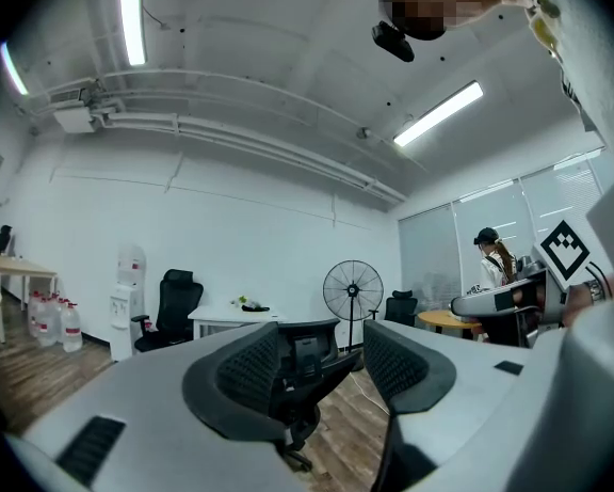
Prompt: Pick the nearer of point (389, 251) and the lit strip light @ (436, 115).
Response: lit strip light @ (436, 115)

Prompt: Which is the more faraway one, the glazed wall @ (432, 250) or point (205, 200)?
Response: glazed wall @ (432, 250)

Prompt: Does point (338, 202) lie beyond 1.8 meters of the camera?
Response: Yes

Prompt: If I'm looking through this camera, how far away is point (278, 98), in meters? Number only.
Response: 2.31

